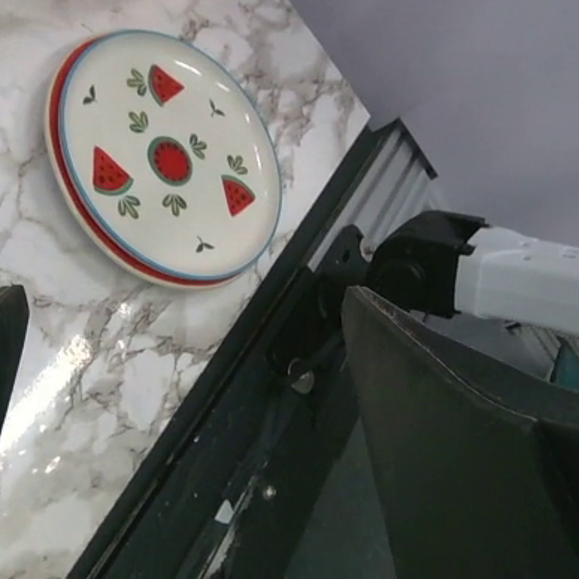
How far laterally do the gripper fingers have to travel to be aligned with the plate at <166, 146>? That's 3 centimeters left.
How far does the TCP still need to travel forward to reach the level of the plate at <166, 146>? Roughly 26 centimeters ahead of the tips.
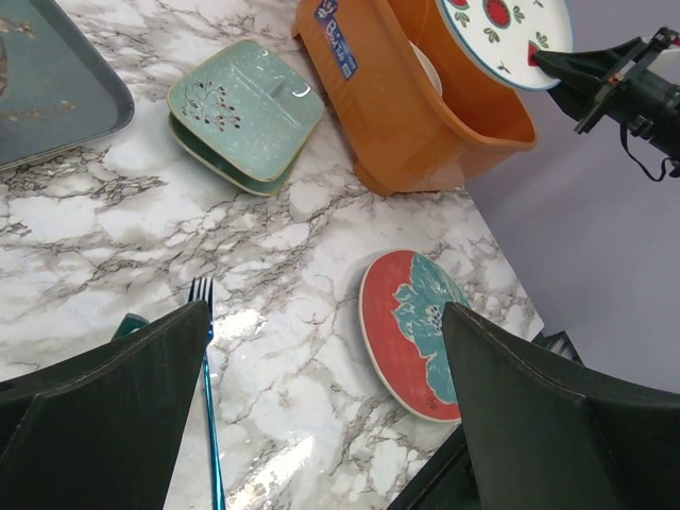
How far laterally do the gripper fingers have to travel to be aligned with the watermelon-patterned dish at <499, 32>? That's 18 centimeters right.
How far does the TCP still need to travel forward to reach the level of the plate at <405, 292>? Roughly 23 centimeters ahead of the tips.
